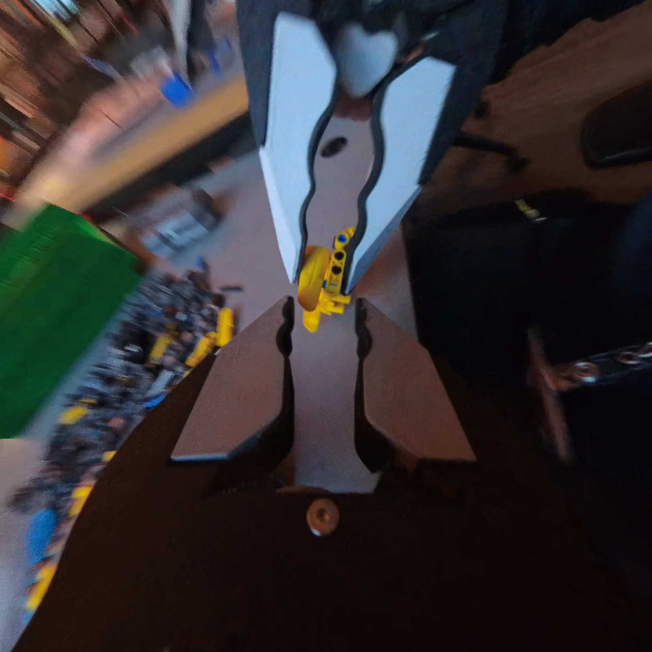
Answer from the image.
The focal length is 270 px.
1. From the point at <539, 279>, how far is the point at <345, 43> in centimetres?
That's roughly 19.2 centimeters.
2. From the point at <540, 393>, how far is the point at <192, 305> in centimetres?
That's roughly 31.7 centimeters.
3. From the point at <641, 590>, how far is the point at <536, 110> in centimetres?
That's roughly 147.6 centimeters.
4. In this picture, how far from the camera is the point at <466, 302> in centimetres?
22.0 centimeters.
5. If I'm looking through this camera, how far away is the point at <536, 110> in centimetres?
104.4 centimeters from the camera.
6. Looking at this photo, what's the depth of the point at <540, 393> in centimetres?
Its depth is about 16.9 centimeters.
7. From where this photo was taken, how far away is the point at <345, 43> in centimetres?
The point at <345, 43> sits about 11.4 centimeters away.
